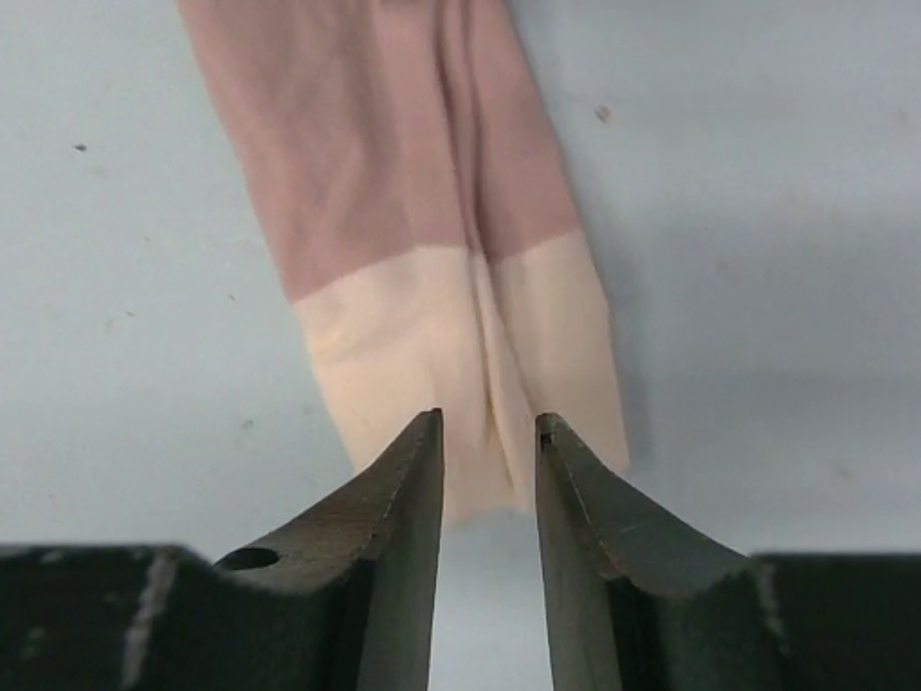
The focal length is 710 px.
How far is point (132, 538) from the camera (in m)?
0.231
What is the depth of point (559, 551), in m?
0.098
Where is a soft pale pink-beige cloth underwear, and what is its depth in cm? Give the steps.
Position in the image: (379, 103)
Endpoints: (265, 235), (550, 122)
Apparent span = sqrt((550 - 265)**2 + (235 - 122)**2) = 307 px
Physical span ~ 8.9 cm
Distance = focal length * physical span / apparent span = 710 * 8.9 / 307 = 20.6 cm
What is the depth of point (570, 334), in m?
0.216
